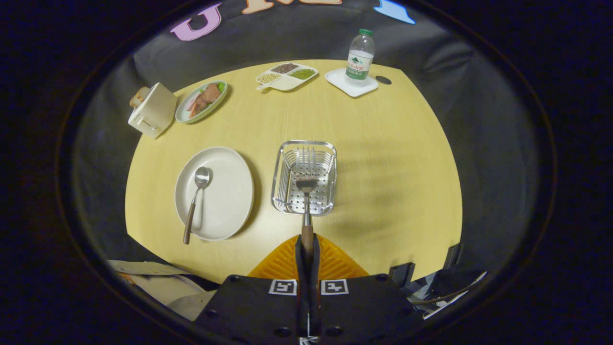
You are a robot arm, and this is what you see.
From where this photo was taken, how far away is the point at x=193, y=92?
373 mm
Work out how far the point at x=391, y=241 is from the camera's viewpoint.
250 mm
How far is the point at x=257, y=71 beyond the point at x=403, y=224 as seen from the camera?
164 mm
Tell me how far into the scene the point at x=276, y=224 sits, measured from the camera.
272 mm
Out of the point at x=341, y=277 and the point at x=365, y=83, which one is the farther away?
The point at x=365, y=83
